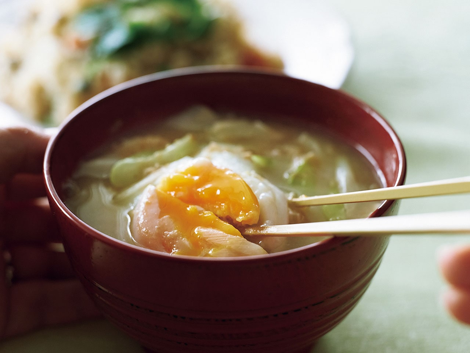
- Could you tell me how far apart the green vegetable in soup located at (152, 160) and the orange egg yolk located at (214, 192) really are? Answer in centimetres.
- 4.5 centimetres.
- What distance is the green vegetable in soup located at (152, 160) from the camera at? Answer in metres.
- 0.278 metres.
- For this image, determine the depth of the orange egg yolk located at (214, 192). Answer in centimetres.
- 24.1 centimetres.
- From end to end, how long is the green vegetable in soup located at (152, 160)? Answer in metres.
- 0.034 metres.
